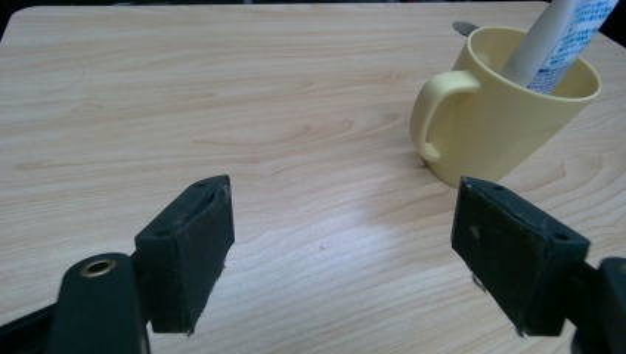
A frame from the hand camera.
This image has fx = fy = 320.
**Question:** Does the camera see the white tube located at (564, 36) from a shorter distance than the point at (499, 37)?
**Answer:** Yes.

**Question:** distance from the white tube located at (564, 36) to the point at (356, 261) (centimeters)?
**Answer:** 17.4 centimeters.

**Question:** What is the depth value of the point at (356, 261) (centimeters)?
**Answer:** 21.3 centimeters.

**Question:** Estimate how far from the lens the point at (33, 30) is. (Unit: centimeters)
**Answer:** 31.7 centimeters.

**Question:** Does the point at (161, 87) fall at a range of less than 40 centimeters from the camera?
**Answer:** Yes.

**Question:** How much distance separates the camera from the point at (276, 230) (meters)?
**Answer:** 0.219 meters.

